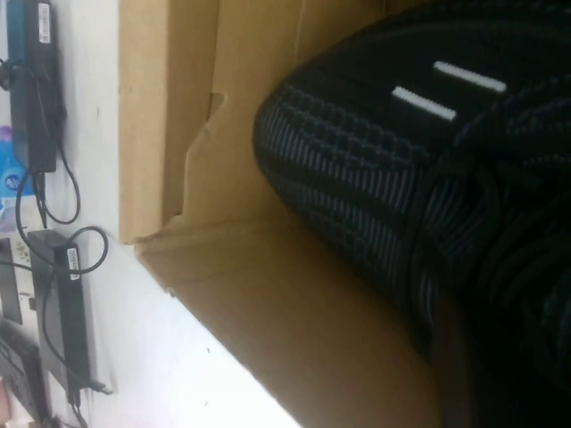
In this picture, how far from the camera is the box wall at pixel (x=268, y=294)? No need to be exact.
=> Roughly 0.20 m
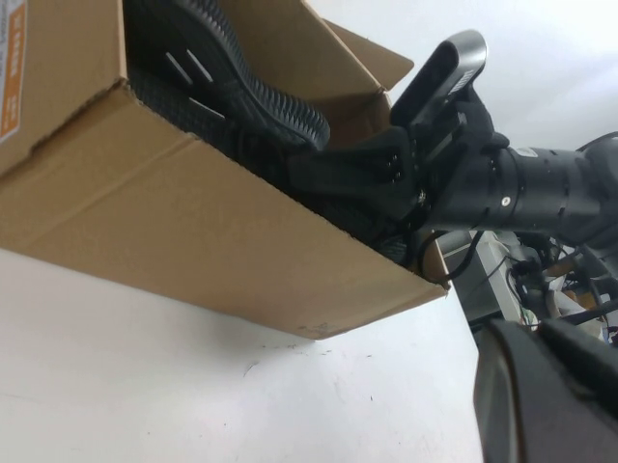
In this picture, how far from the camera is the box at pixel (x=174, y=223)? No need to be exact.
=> Roughly 0.29 m
